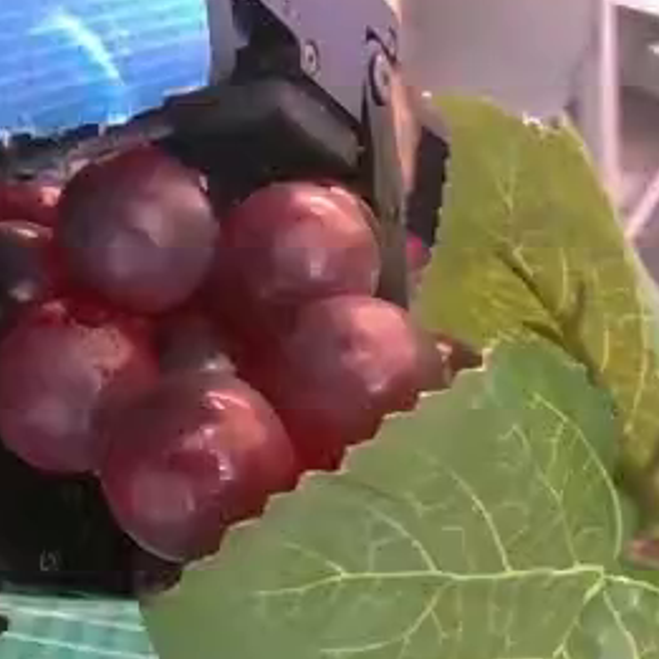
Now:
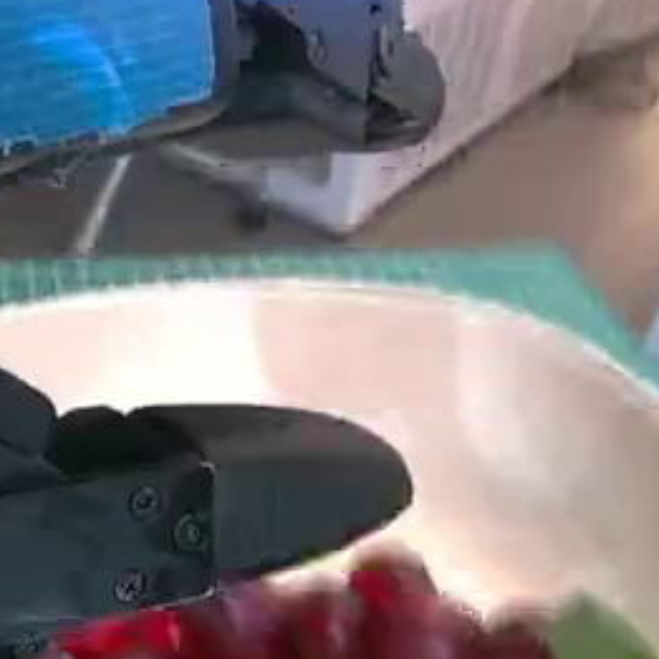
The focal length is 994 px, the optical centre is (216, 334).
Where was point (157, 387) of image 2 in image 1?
out of view
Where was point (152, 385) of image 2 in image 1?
out of view
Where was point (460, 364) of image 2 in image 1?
out of view
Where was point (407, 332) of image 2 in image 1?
out of view
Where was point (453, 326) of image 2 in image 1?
out of view
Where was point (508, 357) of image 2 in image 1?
out of view
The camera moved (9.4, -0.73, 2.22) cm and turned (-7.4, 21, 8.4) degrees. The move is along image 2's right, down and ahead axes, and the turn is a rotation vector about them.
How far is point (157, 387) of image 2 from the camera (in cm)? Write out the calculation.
Same point in image 1: out of view, so can't triangulate
Estimated depth ≈ 30.3 cm
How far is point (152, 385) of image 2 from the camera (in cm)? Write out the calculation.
Same point in image 1: out of view, so can't triangulate
Estimated depth ≈ 30.2 cm
